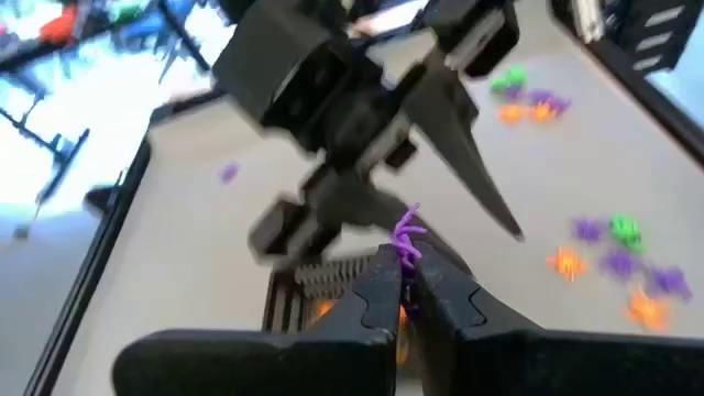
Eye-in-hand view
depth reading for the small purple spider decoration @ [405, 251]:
98 millimetres
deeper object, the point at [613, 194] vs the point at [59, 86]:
The point at [59, 86]
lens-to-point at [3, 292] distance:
1984 millimetres
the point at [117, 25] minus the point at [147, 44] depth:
-1017 millimetres
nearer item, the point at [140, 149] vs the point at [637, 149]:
The point at [637, 149]
